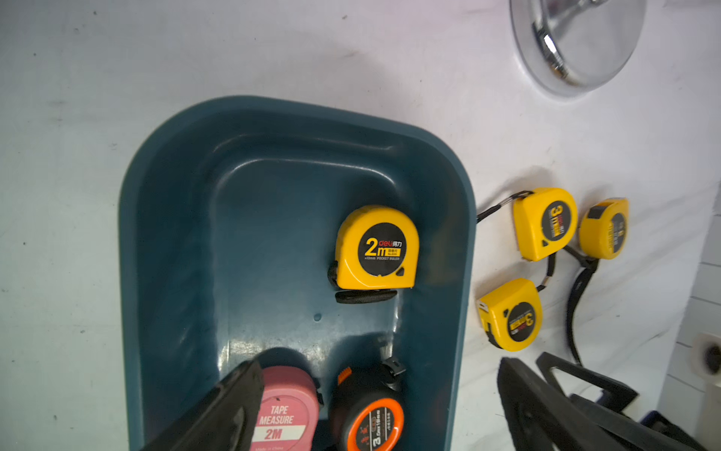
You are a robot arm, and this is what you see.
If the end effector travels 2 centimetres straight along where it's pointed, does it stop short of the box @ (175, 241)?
yep

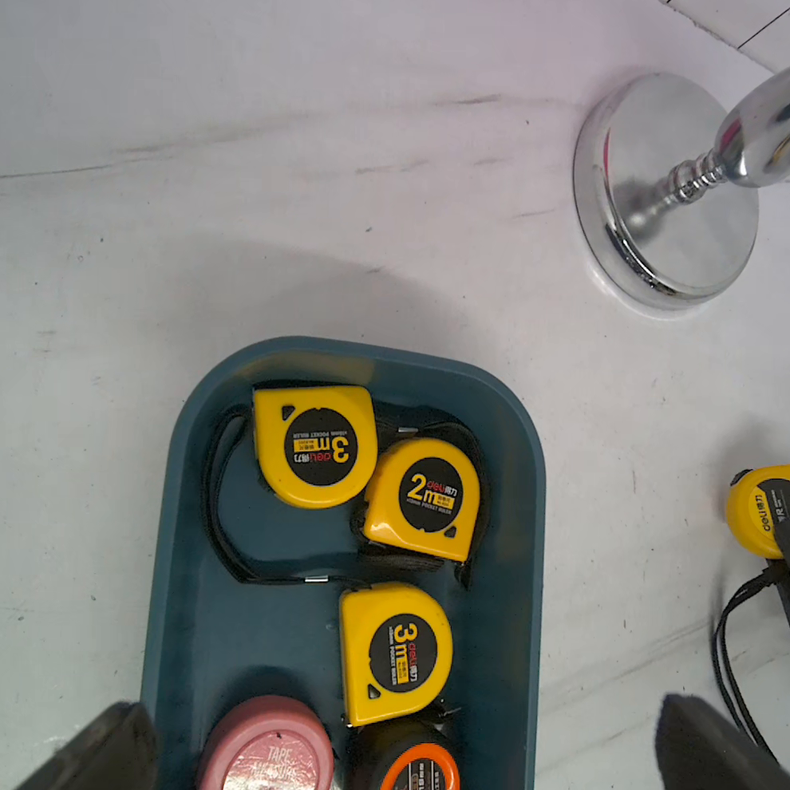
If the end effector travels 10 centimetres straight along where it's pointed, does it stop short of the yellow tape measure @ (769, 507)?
yep

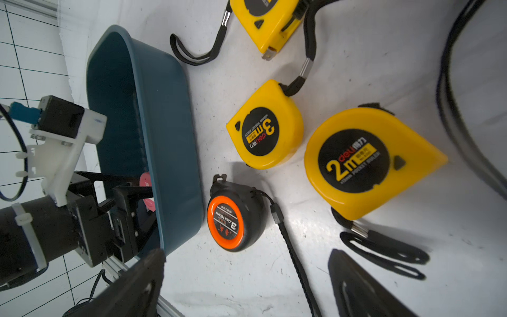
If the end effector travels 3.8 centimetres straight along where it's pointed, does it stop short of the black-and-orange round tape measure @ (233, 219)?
yep

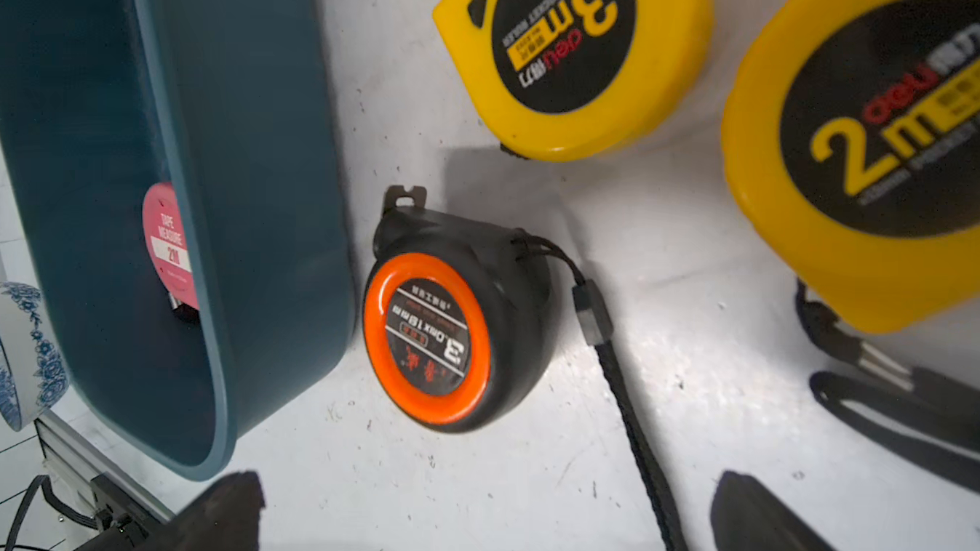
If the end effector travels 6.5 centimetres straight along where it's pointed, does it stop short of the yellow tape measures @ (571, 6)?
nope

